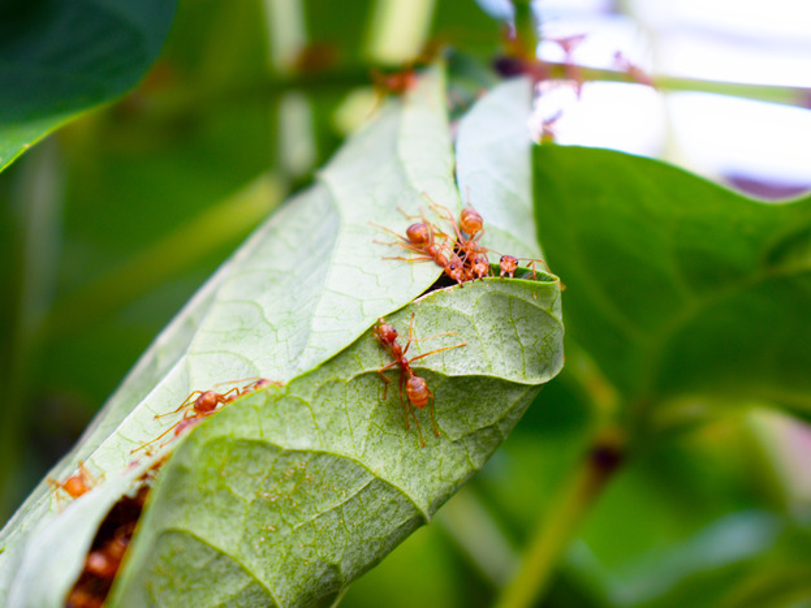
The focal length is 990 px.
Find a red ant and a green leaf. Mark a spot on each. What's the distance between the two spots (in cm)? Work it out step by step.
Red ant: at (206, 405), depth: about 7.3 cm
Green leaf: at (311, 404), depth: about 7.0 cm
Offset in the image plane: about 0.8 cm
Depth offset = 7.3 - 7.0 = 0.3 cm
Total distance = sqrt(offset in the image plane^2 + depth offset^2) = sqrt(0.8^2 + 0.3^2) = 0.9 cm
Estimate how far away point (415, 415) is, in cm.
7.4
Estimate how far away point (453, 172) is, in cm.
8.9
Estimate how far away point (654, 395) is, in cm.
11.6
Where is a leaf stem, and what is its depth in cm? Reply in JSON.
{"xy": [697, 85], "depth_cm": 11.6}
